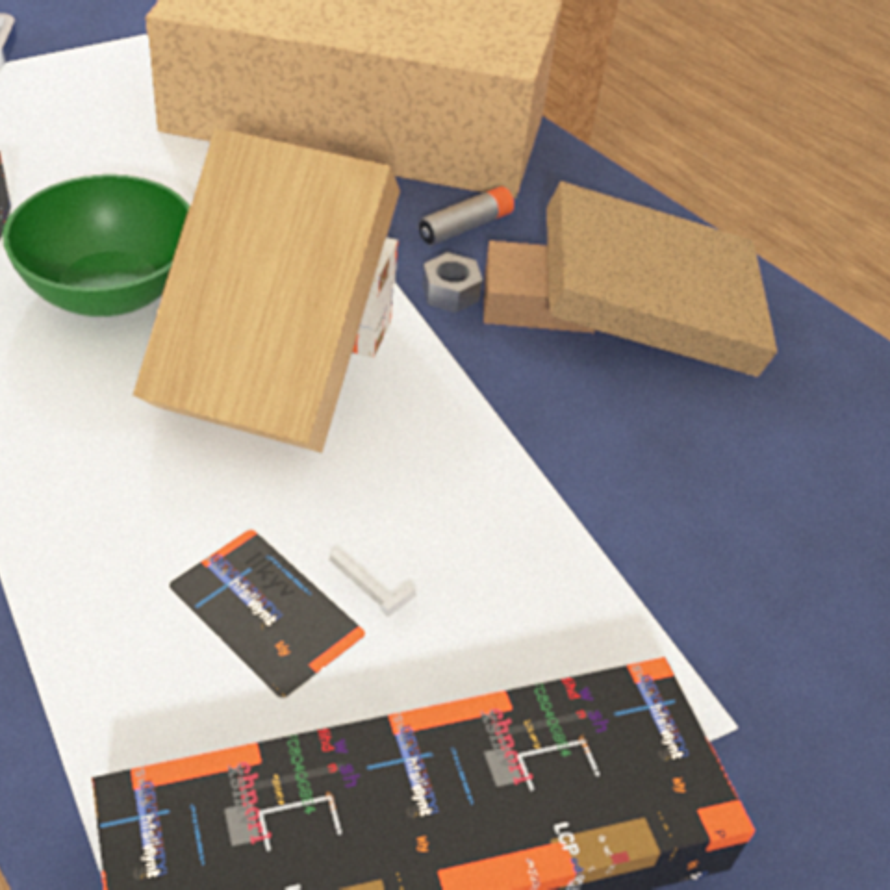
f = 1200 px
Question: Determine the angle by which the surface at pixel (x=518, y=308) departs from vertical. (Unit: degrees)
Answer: 0

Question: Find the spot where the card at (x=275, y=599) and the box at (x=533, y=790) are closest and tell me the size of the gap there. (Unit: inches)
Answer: 1.5

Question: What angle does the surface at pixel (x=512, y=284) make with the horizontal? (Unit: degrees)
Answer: 1

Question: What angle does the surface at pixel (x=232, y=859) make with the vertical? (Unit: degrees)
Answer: 90

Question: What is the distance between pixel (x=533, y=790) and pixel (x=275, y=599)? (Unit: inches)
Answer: 6.4

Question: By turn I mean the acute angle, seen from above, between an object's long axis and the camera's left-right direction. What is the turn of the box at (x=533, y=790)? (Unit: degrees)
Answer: 18

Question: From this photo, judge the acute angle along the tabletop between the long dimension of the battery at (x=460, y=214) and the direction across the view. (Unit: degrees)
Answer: 38

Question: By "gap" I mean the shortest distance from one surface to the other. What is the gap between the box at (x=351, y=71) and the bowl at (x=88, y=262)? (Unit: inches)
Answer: 4.4

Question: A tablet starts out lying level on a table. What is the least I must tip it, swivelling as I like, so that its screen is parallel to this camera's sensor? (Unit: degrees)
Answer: 43

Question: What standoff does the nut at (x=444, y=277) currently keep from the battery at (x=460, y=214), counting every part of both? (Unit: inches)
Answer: 0.9

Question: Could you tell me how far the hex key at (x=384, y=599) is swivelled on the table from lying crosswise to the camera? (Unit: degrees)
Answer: 44

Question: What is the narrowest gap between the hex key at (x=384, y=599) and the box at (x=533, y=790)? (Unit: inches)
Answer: 2.7

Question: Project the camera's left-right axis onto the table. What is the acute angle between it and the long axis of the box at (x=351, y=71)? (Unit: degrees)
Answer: 13

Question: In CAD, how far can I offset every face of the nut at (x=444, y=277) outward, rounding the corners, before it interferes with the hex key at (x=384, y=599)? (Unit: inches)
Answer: 7.9

